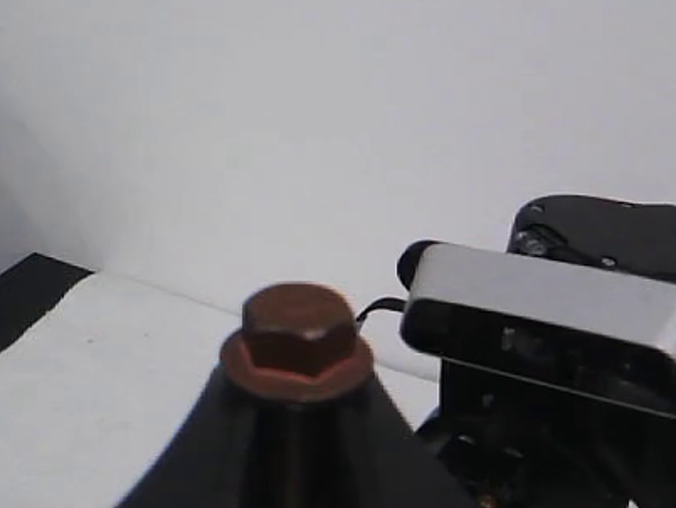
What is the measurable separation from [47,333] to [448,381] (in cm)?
56.4

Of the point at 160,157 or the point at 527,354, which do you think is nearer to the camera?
the point at 527,354

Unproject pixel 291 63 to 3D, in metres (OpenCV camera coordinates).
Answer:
(-0.038, -0.159, 0.679)

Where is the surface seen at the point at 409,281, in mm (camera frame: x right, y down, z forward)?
(21, 8, 243)

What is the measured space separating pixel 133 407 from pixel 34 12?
1.170 ft

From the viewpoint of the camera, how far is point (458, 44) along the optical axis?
0.64 metres

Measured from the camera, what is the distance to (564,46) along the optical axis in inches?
24.44

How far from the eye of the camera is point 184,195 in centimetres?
76.9

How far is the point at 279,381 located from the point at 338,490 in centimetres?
1.4

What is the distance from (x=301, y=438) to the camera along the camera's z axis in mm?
99

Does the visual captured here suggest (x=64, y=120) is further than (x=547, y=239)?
Yes

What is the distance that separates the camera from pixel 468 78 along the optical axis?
649 mm

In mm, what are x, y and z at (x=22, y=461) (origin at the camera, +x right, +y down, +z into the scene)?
(-222, 146, 588)

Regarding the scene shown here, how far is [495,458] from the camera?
24.0 centimetres

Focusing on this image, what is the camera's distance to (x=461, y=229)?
709 mm

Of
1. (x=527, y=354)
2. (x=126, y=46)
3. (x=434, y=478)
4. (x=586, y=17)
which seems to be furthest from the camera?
(x=126, y=46)

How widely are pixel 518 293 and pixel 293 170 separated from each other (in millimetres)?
530

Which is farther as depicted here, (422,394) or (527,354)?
(422,394)

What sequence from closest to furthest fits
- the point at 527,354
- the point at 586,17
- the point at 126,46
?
the point at 527,354 < the point at 586,17 < the point at 126,46

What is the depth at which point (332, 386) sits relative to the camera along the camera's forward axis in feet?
0.33

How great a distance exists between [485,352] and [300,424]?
0.431ft

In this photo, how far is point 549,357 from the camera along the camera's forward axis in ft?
0.70

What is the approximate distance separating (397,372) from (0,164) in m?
0.44
